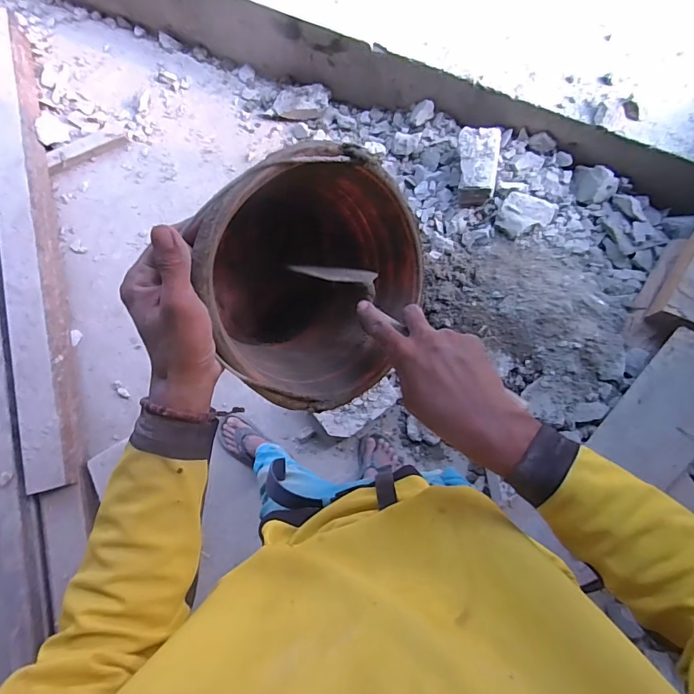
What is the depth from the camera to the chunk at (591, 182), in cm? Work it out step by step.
Opposite edges: (570, 185), (618, 185)
Actual size across the view: about 15.0 cm
Apparent size = 618 - 570 = 48 px
Focal length: about 430 px
Distance from the camera = focal length * actual size / apparent size = 430 * 15.0 / 48 = 134.4 cm
